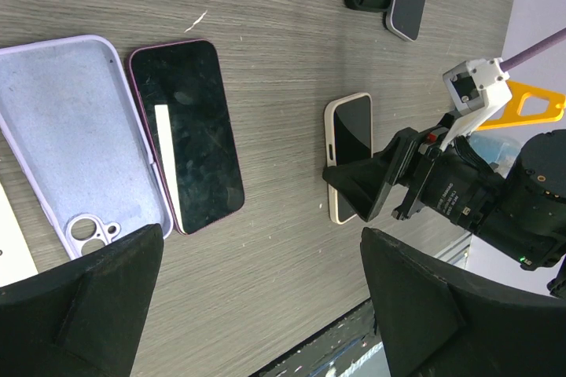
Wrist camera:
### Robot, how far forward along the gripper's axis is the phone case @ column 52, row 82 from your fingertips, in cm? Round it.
10

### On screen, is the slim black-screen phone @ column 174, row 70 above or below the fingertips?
above

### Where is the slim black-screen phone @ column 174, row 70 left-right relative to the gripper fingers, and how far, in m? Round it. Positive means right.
-0.06

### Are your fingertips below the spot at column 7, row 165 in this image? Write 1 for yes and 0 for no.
1

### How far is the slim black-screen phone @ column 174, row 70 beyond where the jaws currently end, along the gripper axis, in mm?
142

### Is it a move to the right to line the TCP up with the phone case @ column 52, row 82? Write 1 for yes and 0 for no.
0

